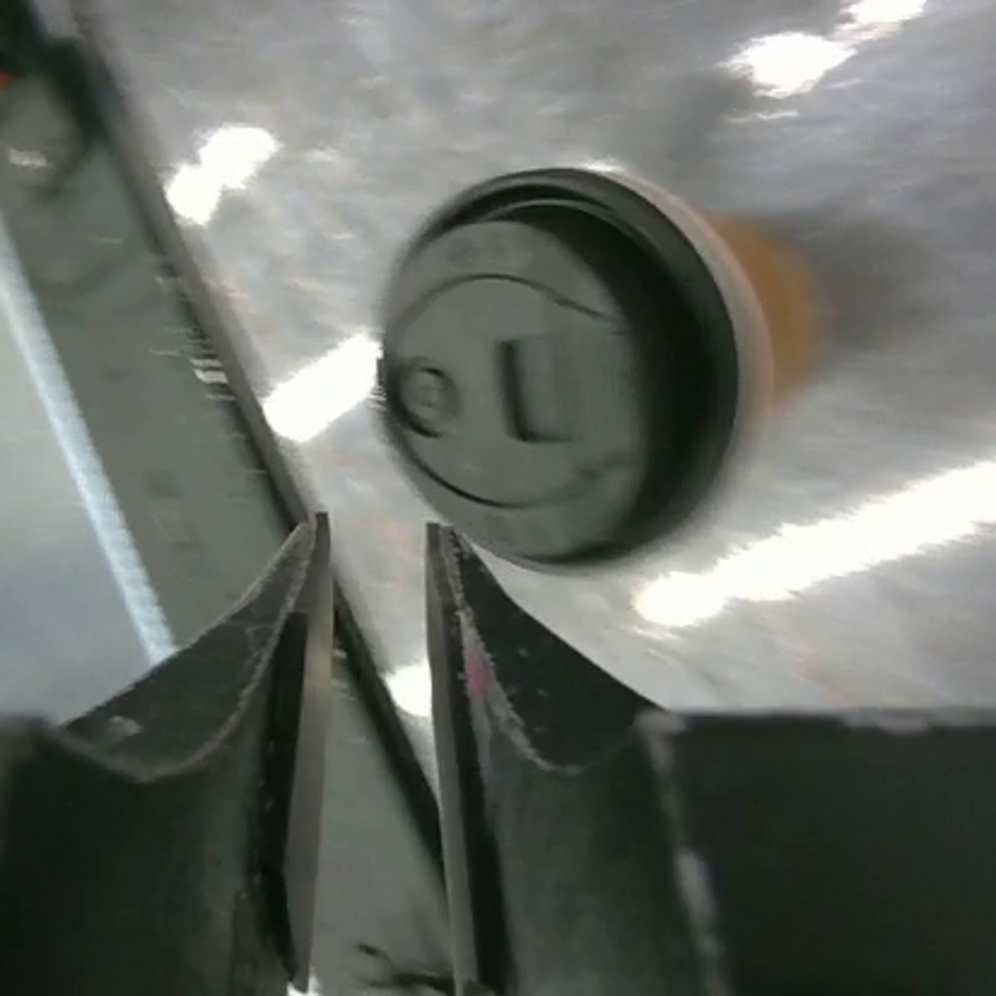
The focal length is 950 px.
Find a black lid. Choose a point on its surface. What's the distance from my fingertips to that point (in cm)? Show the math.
Where the fingertips would meet: pixel (378, 551), depth ≈ 14.9 cm
Black lid: pixel (558, 362), depth ≈ 18.7 cm
Forward = object depth - fingertip depth = 18.7 - 14.9 = 3.8 cm
Right of the fingertips ≈ 3.5 cm
Down from the fingertips ≈ -3.2 cm
Straight-line distance = √(forward² + right² + down²) = √(3.8² + 3.5² + (-3.2)²) = 6.1 cm
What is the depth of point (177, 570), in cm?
46.8
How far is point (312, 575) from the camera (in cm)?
13.1
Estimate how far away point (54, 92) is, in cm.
45.3
